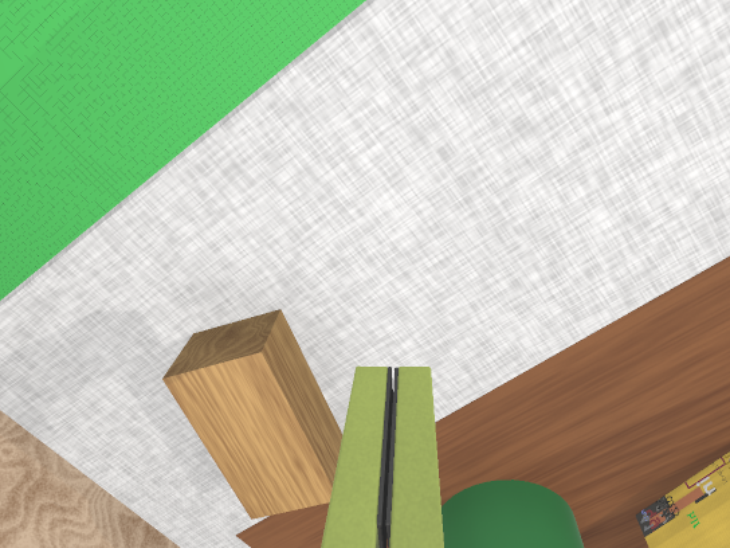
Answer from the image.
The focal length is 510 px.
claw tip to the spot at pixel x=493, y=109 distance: 4.4 in
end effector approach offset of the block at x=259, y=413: 1.8 in
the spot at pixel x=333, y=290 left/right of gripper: Left
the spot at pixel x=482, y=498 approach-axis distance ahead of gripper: 2.0 in
